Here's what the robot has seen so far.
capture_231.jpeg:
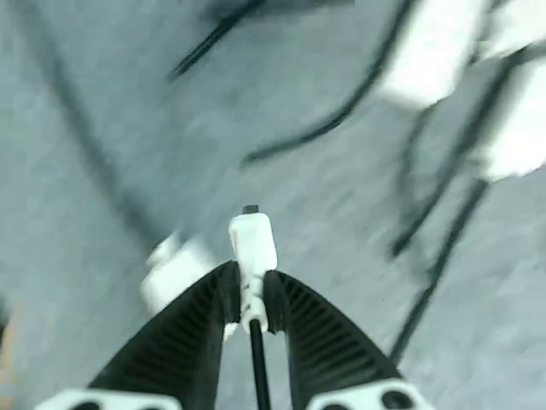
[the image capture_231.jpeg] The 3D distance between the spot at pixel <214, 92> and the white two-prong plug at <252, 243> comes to 3.8 inches.
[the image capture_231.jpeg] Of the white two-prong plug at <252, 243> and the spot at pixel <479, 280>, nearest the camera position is the white two-prong plug at <252, 243>.
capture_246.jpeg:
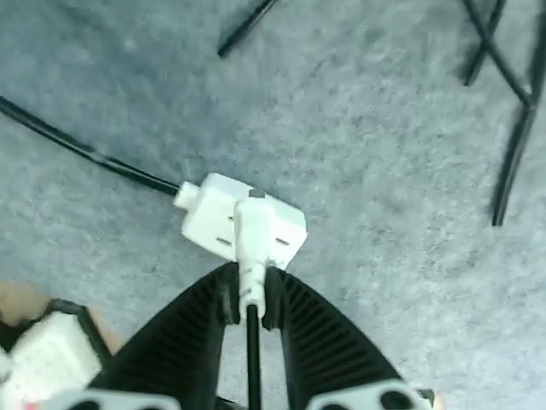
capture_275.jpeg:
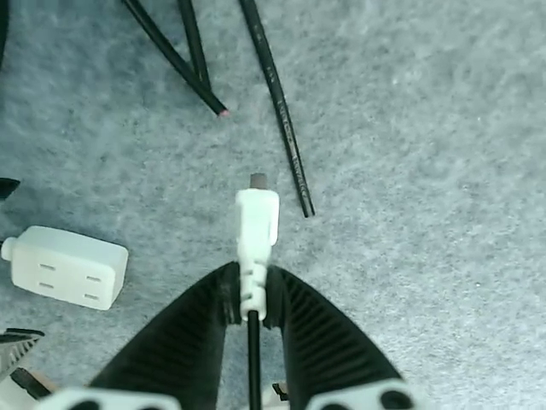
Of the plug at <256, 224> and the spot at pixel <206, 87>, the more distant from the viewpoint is the spot at pixel <206, 87>.
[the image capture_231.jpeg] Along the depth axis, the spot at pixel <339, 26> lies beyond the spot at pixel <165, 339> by 4.0 inches.
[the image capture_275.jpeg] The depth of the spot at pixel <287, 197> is 7.4 inches.
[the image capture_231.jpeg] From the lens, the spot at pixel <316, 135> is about 7.8 inches away.
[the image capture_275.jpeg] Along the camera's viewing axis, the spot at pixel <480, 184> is 7.3 inches out.
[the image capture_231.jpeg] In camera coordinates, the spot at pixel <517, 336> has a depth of 8.8 inches.
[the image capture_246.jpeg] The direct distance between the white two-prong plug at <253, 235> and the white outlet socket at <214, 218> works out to 1.3 inches.
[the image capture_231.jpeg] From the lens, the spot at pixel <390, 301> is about 8.5 inches away.
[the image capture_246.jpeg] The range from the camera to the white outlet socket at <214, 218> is 6.1 inches.
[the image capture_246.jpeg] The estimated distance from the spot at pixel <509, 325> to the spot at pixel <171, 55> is 9.0 inches.
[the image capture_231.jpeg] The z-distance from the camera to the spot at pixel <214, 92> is 7.6 inches.
